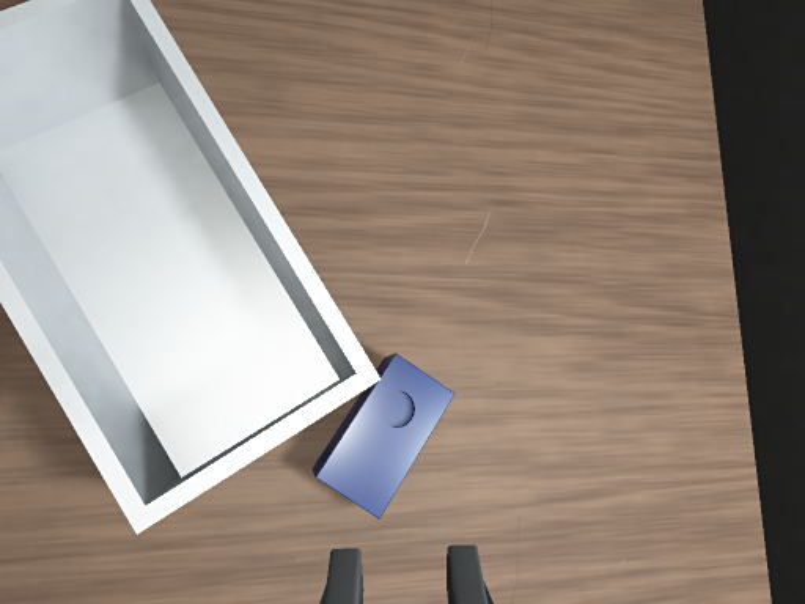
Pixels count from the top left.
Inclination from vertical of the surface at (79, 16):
0 degrees
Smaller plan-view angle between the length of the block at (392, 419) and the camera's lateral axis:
57 degrees
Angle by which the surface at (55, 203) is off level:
0 degrees
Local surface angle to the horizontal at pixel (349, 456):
0 degrees
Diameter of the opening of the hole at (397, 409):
0.7 inches
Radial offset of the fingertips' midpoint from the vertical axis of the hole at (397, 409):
1.7 inches
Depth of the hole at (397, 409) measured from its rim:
0.2 inches
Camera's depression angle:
75 degrees
